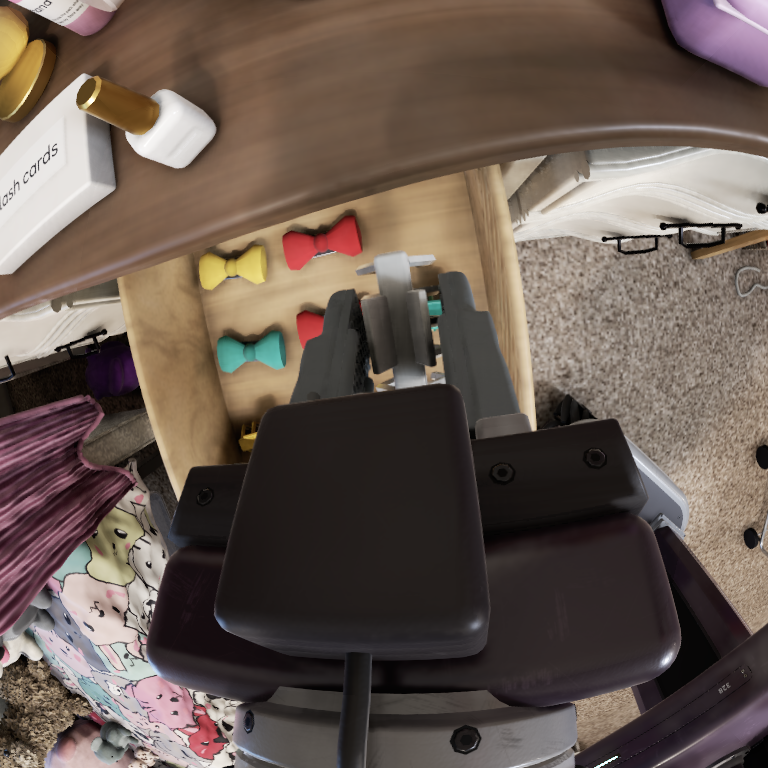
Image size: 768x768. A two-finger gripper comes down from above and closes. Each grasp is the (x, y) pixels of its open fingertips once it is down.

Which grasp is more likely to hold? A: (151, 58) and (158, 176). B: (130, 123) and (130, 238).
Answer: A

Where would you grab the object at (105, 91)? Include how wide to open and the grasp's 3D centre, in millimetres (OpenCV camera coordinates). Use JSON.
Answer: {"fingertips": [[124, 158], [170, 77]], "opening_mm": 34, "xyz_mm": [-85, -95, 101]}

